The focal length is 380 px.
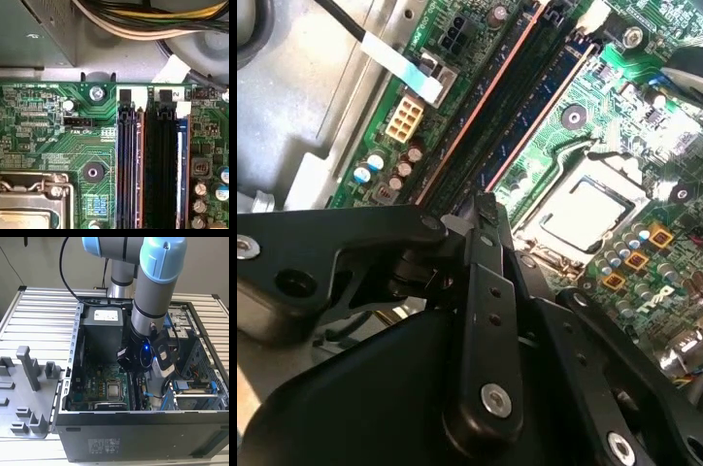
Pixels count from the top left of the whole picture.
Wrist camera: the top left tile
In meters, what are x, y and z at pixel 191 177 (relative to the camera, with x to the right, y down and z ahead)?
(0.041, 0.033, 0.197)

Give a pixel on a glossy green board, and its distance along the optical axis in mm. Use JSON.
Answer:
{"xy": [29, 138], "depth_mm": 207}

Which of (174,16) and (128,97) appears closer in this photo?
(128,97)

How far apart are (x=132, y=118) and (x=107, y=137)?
0.066 ft

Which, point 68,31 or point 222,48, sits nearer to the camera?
point 68,31

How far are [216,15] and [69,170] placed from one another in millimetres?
116

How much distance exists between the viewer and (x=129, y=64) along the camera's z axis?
217 millimetres

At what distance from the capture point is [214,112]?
20.6 centimetres

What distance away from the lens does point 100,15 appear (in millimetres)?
197

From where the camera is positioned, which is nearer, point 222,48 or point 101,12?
point 101,12

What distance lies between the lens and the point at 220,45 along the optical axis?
0.218 m

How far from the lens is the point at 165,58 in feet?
0.709

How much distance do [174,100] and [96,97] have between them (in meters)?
0.042

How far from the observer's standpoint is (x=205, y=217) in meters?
0.199

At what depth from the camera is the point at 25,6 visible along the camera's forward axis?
10.8 centimetres

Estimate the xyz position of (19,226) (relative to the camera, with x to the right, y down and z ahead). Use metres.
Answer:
(-0.052, 0.061, 0.201)

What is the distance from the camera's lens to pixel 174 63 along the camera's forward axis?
20.8 centimetres

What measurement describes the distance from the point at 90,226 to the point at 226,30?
0.128 meters
